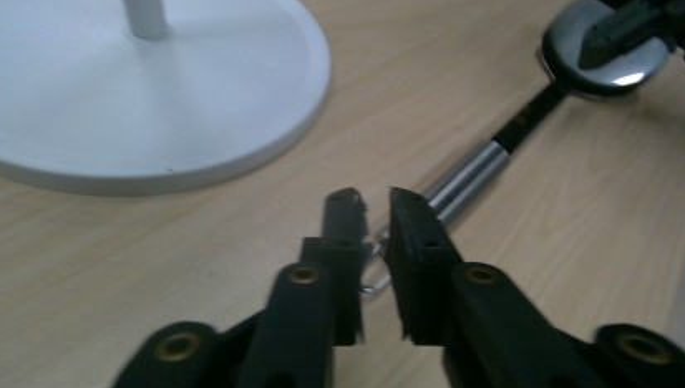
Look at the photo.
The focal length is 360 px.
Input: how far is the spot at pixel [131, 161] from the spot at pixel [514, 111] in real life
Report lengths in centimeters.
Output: Close to 24.7 centimeters.
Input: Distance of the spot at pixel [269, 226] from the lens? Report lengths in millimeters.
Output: Roughly 161 millimeters.
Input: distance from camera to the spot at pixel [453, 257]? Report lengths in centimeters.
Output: The camera is 7.5 centimeters from the spot at pixel [453, 257].
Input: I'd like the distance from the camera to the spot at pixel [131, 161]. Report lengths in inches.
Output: The depth is 5.9 inches.
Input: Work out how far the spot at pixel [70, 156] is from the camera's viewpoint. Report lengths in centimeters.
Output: Approximately 14.3 centimeters.
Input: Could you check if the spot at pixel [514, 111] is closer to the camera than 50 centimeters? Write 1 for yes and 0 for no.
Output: 1
